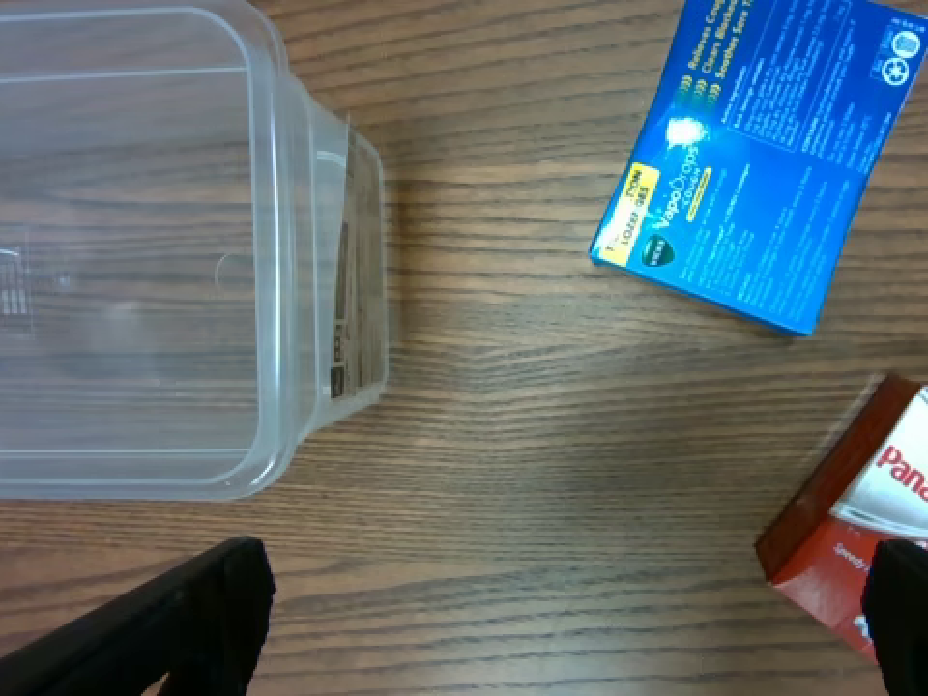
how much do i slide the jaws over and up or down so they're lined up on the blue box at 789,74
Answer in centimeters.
right by 7.7 centimetres; up by 6.7 centimetres

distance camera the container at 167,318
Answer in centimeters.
27.4 centimetres

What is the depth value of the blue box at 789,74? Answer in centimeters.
20.9 centimetres

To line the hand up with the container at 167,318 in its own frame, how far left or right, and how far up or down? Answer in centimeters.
left by 17.3 centimetres; down by 3.2 centimetres

